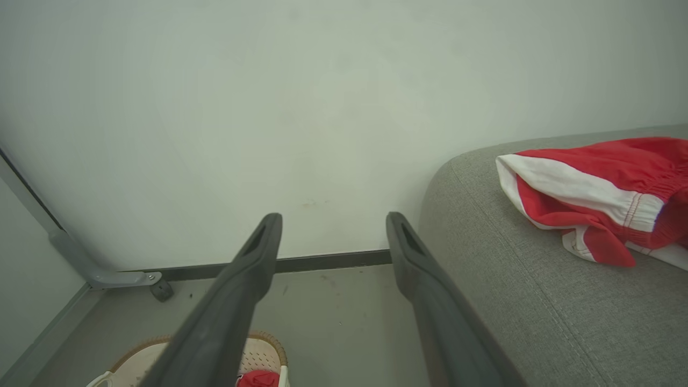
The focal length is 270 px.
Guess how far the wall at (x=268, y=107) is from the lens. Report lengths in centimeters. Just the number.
49
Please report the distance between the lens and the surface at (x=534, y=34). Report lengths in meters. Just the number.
0.41
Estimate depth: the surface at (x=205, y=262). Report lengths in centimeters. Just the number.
73
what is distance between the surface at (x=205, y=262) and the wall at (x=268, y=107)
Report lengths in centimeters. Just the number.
49
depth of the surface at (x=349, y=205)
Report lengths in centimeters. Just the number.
61
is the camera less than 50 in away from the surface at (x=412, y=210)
Yes
